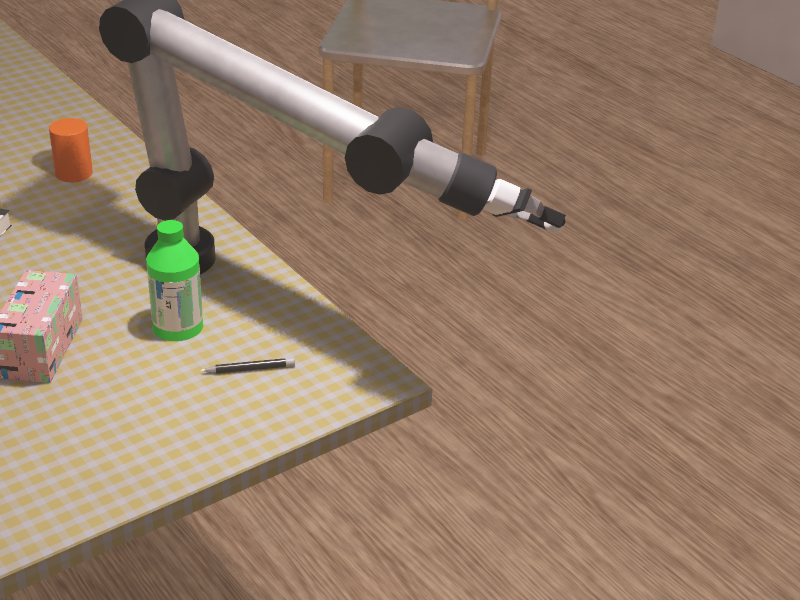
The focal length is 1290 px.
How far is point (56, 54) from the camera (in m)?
4.369
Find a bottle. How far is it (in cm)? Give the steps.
Position in the image: (174, 285)
Edges: (169, 220), (179, 340)
Span in the image = sqrt((179 - 169)**2 + (340 - 220)**2) = 120 px
Actual span ~ 15.3 cm
Distance from the camera = focal length * actual span / span in the image = 1290 * 15.3 / 120 = 164.5 cm
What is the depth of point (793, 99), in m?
4.265
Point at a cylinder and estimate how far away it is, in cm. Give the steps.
Position in the image: (71, 150)
Edges: (67, 118), (74, 181)
Span in the image = sqrt((74 - 67)**2 + (181 - 118)**2) = 63 px
Actual span ~ 9.2 cm
Distance from the camera = focal length * actual span / span in the image = 1290 * 9.2 / 63 = 188.4 cm
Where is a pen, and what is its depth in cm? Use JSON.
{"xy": [251, 365], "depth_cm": 153.9}
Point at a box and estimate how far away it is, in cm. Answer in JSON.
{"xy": [38, 325], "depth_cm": 148.9}
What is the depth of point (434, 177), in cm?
139.0
